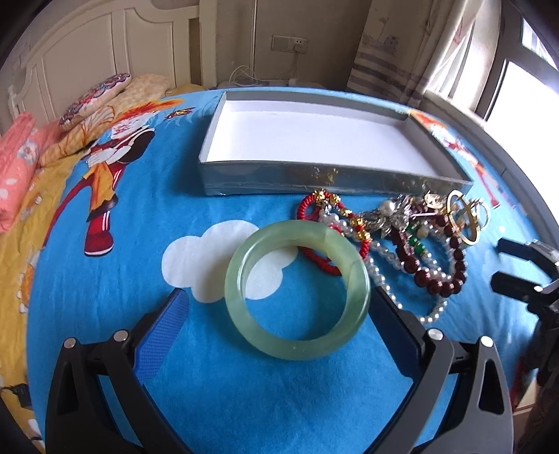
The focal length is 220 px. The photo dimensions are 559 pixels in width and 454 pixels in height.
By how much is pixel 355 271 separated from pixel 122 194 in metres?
0.20

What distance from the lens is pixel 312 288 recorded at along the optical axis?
125 mm

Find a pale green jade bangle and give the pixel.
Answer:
[297, 290]

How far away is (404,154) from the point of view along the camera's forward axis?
0.23 meters

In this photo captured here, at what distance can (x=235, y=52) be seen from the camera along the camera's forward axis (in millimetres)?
735

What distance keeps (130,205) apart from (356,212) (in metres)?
0.19

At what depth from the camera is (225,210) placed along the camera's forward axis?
0.509 feet

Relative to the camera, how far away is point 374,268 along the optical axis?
0.13m

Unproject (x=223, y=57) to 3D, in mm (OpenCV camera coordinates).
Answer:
(-260, -808, 741)

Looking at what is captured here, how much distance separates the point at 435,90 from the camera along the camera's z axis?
51.1cm

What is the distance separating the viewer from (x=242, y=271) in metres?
0.11

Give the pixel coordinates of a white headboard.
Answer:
(105, 45)

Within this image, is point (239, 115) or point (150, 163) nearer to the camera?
point (150, 163)

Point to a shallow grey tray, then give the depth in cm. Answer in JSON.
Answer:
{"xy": [314, 178], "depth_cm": 15.6}

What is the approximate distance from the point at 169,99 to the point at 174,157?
8.71 inches

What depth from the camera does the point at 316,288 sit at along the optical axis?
0.410ft

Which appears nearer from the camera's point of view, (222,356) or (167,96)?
(222,356)

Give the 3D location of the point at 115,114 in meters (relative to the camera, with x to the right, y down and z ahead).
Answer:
(-0.547, -0.389, 0.488)

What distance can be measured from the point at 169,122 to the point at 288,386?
0.32 m

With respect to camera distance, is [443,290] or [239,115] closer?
[443,290]
